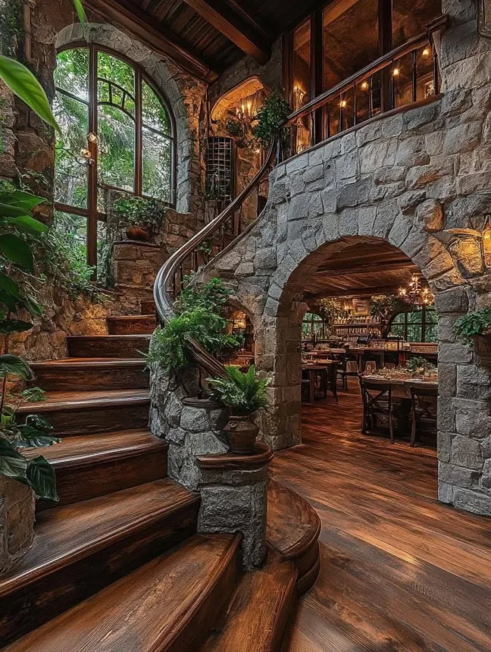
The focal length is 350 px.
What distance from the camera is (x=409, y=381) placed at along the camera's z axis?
4.38m

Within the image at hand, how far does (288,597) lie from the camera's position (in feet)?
5.18

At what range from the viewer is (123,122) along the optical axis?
5875mm

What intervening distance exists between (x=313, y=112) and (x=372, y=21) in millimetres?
2582

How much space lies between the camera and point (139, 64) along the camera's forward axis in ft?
19.9

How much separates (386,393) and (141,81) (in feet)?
21.8

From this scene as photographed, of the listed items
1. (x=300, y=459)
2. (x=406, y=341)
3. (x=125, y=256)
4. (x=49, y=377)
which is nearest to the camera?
(x=49, y=377)

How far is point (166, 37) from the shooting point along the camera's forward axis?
5656 mm

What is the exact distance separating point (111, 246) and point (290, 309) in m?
3.01

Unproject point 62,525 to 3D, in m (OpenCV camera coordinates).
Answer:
(-0.75, 0.82, 1.46)

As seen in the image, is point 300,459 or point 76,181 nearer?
point 300,459

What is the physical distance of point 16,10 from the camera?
3938mm

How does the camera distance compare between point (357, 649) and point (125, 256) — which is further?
point (125, 256)

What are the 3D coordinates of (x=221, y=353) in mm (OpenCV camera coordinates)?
(-141, 166, 2119)

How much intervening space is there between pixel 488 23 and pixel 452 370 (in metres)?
2.71

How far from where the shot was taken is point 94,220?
5.42m

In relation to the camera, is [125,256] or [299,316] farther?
[125,256]

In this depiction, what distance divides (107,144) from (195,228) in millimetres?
1926

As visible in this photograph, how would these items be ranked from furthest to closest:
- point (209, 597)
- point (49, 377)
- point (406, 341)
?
point (406, 341) → point (49, 377) → point (209, 597)

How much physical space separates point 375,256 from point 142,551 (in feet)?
17.2

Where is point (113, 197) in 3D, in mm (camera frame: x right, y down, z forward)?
(-2086, -2041, 5602)

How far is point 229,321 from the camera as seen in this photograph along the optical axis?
2482mm

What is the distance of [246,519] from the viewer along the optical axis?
1.70 meters
